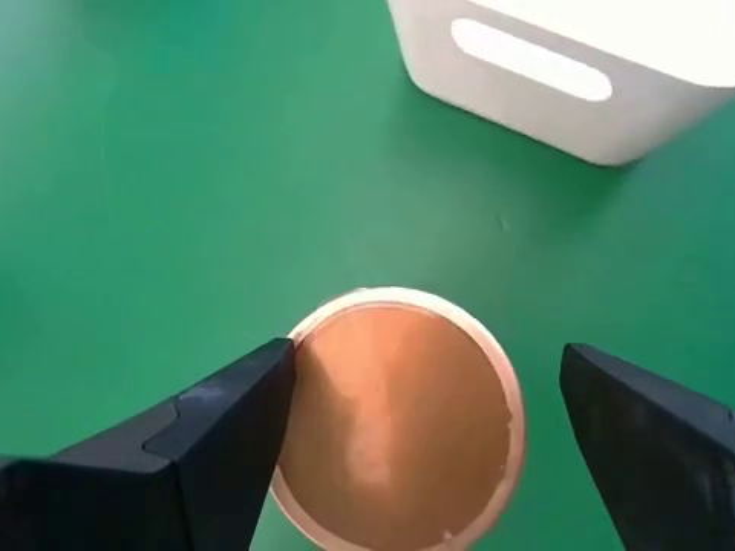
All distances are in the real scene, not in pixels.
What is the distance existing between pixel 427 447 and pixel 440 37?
147 millimetres

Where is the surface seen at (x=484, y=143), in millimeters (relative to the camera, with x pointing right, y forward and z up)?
(51, 217, 58)

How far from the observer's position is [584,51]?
14.4 cm

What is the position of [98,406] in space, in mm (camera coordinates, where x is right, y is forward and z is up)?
(-120, 219, -58)

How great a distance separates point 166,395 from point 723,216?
24.8cm

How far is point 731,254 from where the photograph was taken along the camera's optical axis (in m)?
0.20

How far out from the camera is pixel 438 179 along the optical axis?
0.712 ft

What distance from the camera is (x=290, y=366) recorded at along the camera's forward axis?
10.4 cm

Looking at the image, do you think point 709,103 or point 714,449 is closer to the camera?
point 714,449

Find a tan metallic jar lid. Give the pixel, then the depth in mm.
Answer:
(398,414), 109 mm

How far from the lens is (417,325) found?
11.0cm

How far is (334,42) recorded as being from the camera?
23.1cm

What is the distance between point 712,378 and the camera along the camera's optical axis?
19.4 cm

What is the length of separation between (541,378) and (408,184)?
99 millimetres

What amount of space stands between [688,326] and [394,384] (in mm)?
152

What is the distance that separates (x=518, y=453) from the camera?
0.11 meters

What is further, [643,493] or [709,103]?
[709,103]
